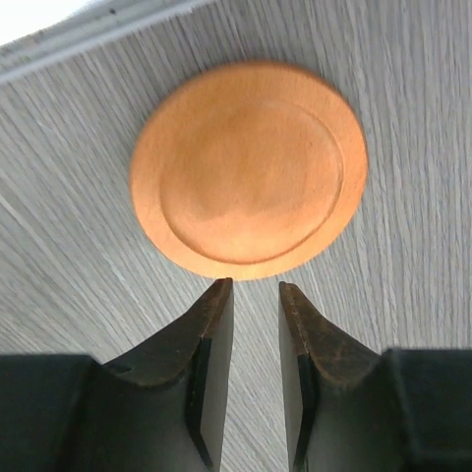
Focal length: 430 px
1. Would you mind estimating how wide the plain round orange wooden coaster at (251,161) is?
0.088 m
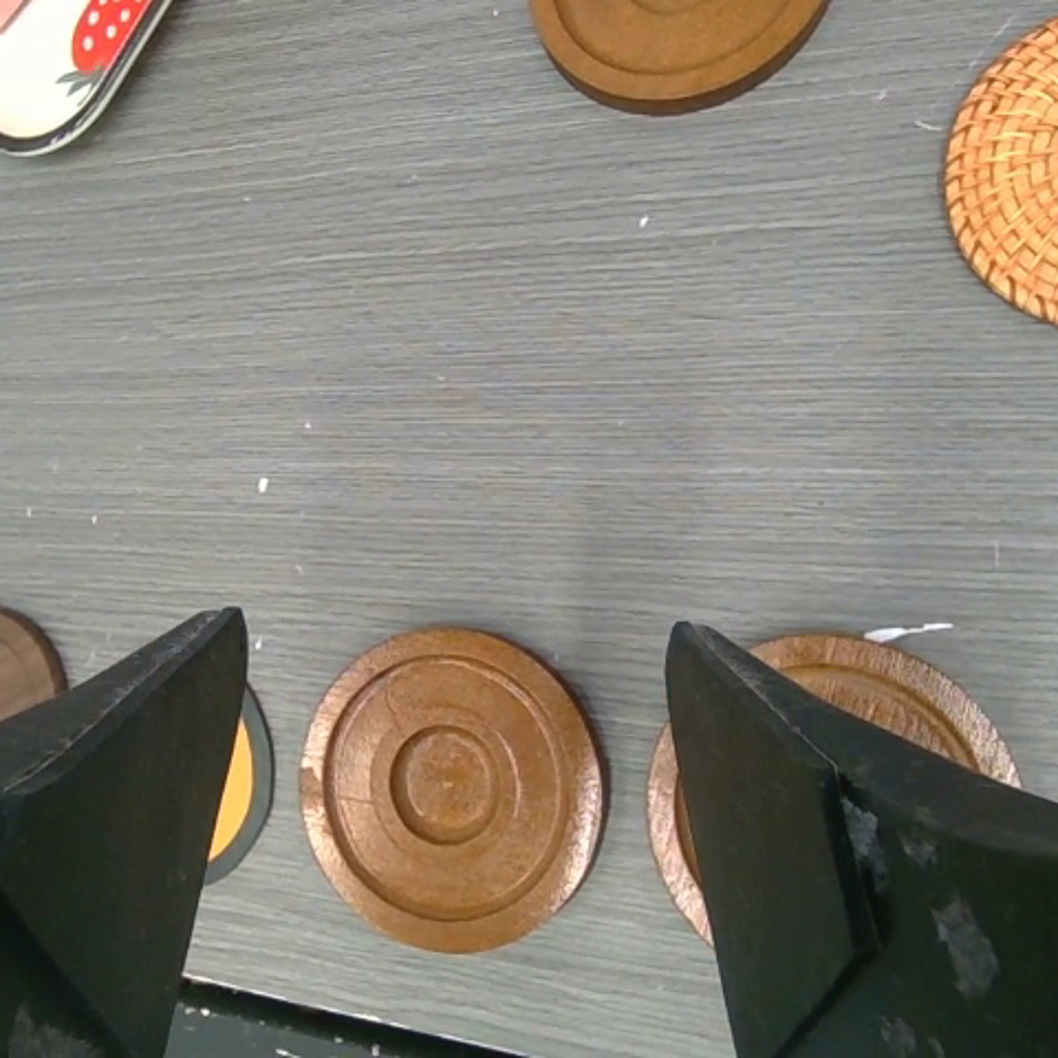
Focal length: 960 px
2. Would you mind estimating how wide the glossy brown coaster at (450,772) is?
0.108 m
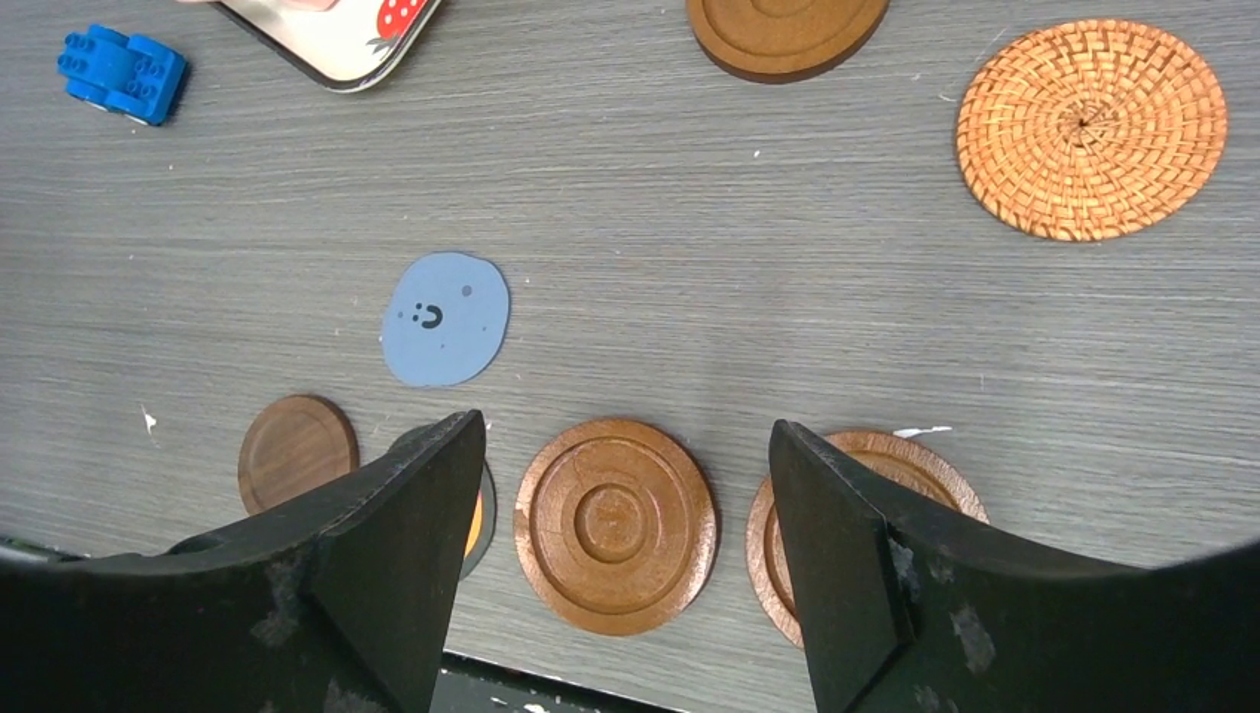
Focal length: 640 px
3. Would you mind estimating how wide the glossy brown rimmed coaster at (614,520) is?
0.109 m
